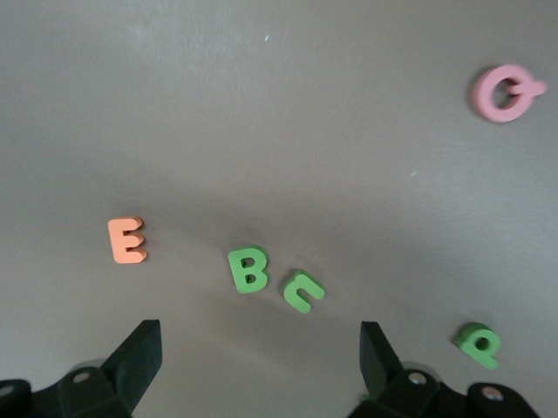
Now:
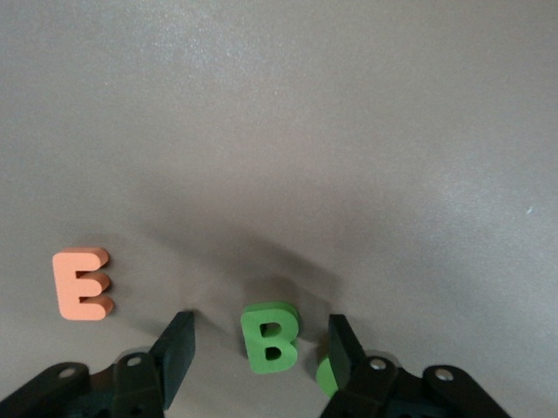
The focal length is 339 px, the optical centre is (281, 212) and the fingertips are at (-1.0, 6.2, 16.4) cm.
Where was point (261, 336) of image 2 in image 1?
[242, 267]
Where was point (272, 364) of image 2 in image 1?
[251, 286]
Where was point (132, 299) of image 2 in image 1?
[159, 249]
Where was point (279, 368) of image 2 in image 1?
[255, 289]
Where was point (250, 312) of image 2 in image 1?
[234, 251]
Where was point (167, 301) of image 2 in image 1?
[181, 249]
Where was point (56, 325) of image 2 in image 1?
[112, 266]
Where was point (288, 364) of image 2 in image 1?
[261, 285]
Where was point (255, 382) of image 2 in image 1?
[242, 301]
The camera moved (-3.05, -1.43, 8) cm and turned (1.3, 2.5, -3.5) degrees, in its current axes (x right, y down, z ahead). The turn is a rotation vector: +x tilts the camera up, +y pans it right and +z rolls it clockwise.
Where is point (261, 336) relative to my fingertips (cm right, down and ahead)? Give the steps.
Same point in image 1: (242, 267)
Lens distortion: small
Without the rotation = (242, 267) rotated by (-1.3, -2.5, 3.5) degrees = (223, 272)
Shift in y = 272 - 336 = -64 px
Pixels from centre = 272 - 212 = 60 px
Depth = (focal length × move down - pixels from centre × move ahead) / shift = (339 × (-1.43) - 60 × 8) / (-64) = (-484.77 - 480) / (-64) = -964.77 / (-64) = 15.1 cm
Right of the camera = (x - centre x) × depth / focal length = (261 - 281) × 15.1 / 339 = -0.9 cm
Down from the camera = (y - centre y) × depth / focal length = (336 - 212) × 15.1 / 339 = 5.5 cm
Offset = (right, down, depth) - fingertips = (-0.9, 5.5, 15.1) - (-1.0, 6.2, 16.4) = (0.1, -0.7, -1.3) cm
Is that point where the fingertips would close? yes
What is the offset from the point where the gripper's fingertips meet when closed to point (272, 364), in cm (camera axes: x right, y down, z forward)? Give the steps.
Same point in image 1: (251, 286)
Lens distortion: small
Without the rotation = (251, 286) rotated by (-1.3, -2.5, 3.5) degrees = (231, 292)
Shift in y = 292 - 364 = -72 px
Pixels from centre = 292 - 212 = 80 px
Depth = (focal length × move down - pixels from centre × move ahead) / shift = (339 × (-1.43) - 80 × 8) / (-72) = (-484.77 - 640) / (-72) = -1124.77 / (-72) = 15.6 cm
Right of the camera = (x - centre x) × depth / focal length = (272 - 281) × 15.6 / 339 = -0.4 cm
Down from the camera = (y - centre y) × depth / focal length = (364 - 212) × 15.6 / 339 = 7.0 cm
Offset = (right, down, depth) - fingertips = (-0.4, 7.0, 15.6) - (-1.0, 6.2, 16.4) = (0.6, 0.8, -0.8) cm
Is that point where the fingertips would close? yes
